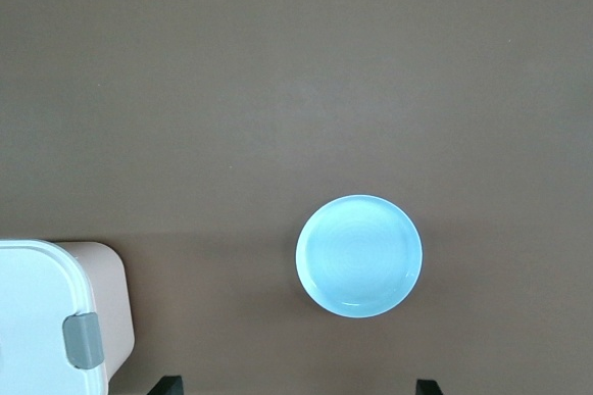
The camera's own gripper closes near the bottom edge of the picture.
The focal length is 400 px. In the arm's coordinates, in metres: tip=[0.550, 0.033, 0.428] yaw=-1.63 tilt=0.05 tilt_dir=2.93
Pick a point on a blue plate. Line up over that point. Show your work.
Blue plate: pixel (359, 247)
Going straight down, the gripper lands at: (321, 237)
Offset right in the image ≈ 0.057 m
Offset up in the image ≈ -0.016 m
Image right, in the arm's axes = (cos(yaw), sin(yaw)) = (cos(-1.63), sin(-1.63)) = (-0.059, -0.998)
Image up, in the arm's axes = (-sin(yaw), cos(yaw)) = (0.998, -0.059)
Move = offset right · image right + offset up · image up = 0.057 · (-0.059, -0.998) + (-0.016) · (0.998, -0.059) = (-0.019, -0.056) m
Goal = tip + move = (0.550, 0.033) + (-0.019, -0.056) = (0.531, -0.023) m
Distance to move = √((-0.019)² + (-0.056)²) = 0.059 m
Lined up before moving (within 0.02 m)? 0.059 ≥ 0.02, so no
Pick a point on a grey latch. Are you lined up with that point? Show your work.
Grey latch: pixel (83, 337)
Going straight down, the gripper lands at: (321, 237)
Offset right in the image ≈ -0.271 m
Offset up in the image ≈ -0.090 m
Image right, in the arm's axes = (cos(yaw), sin(yaw)) = (cos(-1.63), sin(-1.63)) = (-0.059, -0.998)
Image up, in the arm's axes = (-sin(yaw), cos(yaw)) = (0.998, -0.059)
Move = offset right · image right + offset up · image up = -0.271 · (-0.059, -0.998) + (-0.090) · (0.998, -0.059) = (-0.074, 0.276) m
Goal = tip + move = (0.550, 0.033) + (-0.074, 0.276) = (0.476, 0.309) m
Distance to move = √((-0.074)² + 0.276²) = 0.286 m
Lined up (within 0.02 m)? 0.286 ≥ 0.02, so no
